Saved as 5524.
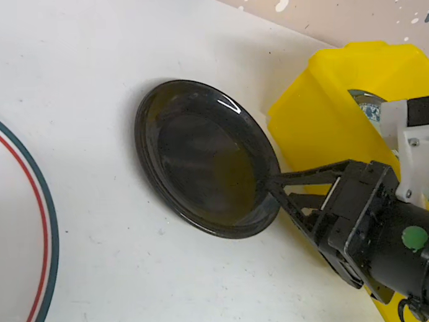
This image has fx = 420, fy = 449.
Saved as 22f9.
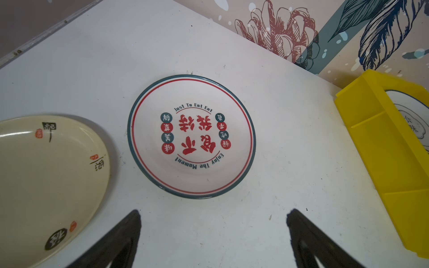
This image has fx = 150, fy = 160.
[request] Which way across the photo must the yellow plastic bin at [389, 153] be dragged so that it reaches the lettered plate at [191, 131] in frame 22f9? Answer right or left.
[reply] Left
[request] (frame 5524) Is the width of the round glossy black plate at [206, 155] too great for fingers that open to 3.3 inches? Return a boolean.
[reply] True
